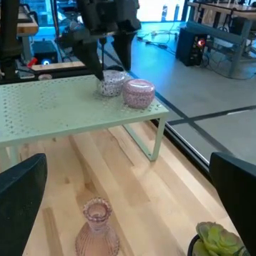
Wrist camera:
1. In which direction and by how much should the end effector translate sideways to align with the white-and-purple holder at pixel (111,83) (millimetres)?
Left 12 mm
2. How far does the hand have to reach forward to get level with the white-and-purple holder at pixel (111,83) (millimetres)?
369 mm
